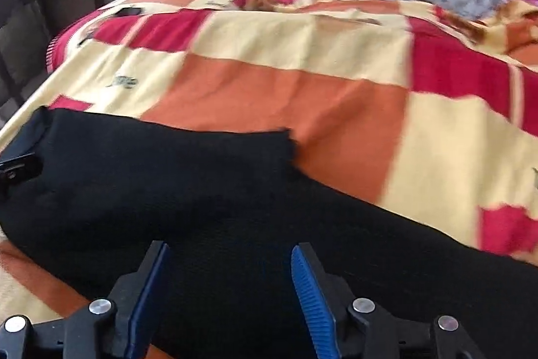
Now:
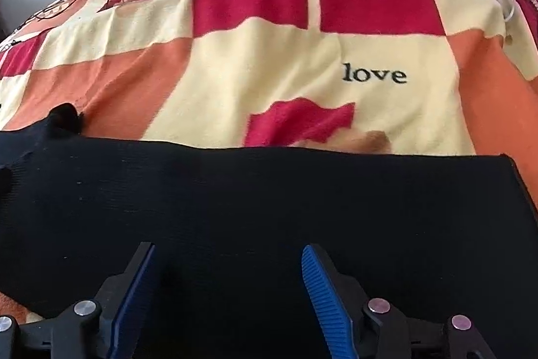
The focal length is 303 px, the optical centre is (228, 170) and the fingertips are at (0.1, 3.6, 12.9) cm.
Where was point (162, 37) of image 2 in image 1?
[373, 76]
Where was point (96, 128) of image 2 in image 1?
[317, 169]
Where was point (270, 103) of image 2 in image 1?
[496, 202]
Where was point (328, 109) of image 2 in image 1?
[532, 220]
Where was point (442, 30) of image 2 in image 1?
out of view
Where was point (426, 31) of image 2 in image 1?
out of view
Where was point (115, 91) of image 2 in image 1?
[330, 126]
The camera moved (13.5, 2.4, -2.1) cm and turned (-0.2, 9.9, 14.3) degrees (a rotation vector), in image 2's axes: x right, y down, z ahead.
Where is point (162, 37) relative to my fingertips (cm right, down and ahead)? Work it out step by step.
Match in image 1: (373, 76)
Lens distortion: too large to triangulate
Estimated depth ~ 29.0 cm
Right of the camera ~ -6.9 cm
Down from the camera ~ -13.9 cm
From the fingertips = (right, down, depth) - fingertips = (-6.9, -13.9, 29.0) - (0.1, 3.6, 12.9) = (-7.0, -17.5, 16.1) cm
Would the fingertips close on that exact spot? no
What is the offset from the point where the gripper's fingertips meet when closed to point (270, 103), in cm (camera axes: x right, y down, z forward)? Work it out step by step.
Match in image 1: (496, 202)
Lens distortion: too large to triangulate
Estimated depth ~ 20.5 cm
Right of the camera = (x - centre x) * depth / focal length = (270 - 228) * 20.5 / 303 = 2.8 cm
Down from the camera = (y - centre y) * depth / focal length = (103 - 170) * 20.5 / 303 = -4.5 cm
From the fingertips = (right, down, depth) - fingertips = (2.8, -4.5, 20.5) - (0.1, 3.6, 12.9) = (2.7, -8.1, 7.6) cm
Would the fingertips close on that exact spot? no
